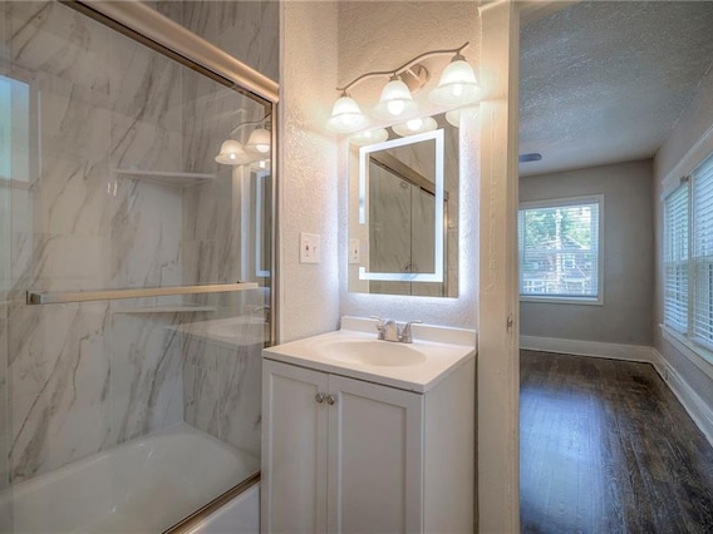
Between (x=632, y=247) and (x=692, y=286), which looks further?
(x=632, y=247)

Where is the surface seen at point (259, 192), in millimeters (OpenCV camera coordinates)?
(-412, -317, 1499)

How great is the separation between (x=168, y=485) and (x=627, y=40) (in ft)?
10.7

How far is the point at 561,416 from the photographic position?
2484mm

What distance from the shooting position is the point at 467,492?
1.23m

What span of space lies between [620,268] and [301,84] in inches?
169

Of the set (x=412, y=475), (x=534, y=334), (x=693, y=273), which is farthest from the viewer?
(x=534, y=334)

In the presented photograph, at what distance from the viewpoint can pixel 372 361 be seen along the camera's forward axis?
142 cm

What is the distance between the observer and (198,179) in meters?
1.73

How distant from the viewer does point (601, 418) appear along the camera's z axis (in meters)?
2.46

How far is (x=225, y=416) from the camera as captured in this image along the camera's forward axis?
5.36 ft

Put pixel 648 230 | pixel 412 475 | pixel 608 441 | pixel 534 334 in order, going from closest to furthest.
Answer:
pixel 412 475 < pixel 608 441 < pixel 648 230 < pixel 534 334

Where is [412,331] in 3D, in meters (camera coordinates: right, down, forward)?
(0.23, 0.27, 1.44)

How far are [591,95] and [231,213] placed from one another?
2741 mm

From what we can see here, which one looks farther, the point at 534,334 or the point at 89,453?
the point at 534,334

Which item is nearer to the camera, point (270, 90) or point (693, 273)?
point (270, 90)

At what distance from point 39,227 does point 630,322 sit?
17.0 ft

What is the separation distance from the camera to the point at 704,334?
2.49 m

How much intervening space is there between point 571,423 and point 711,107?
7.67ft

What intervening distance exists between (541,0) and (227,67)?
114cm

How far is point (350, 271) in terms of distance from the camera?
167 centimetres

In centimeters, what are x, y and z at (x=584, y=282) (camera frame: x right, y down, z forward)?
(286, 20, 429)

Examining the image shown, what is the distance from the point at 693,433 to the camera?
228 cm
